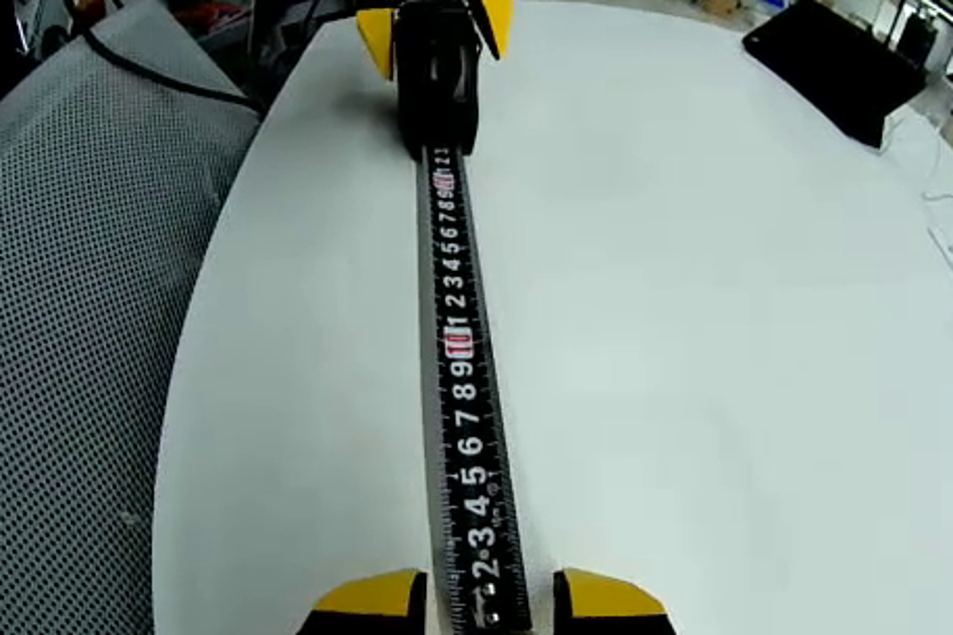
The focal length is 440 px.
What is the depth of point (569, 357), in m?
0.174
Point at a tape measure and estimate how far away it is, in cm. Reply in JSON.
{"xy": [481, 575], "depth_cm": 11.9}
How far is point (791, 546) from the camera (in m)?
0.133
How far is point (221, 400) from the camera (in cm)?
16.2
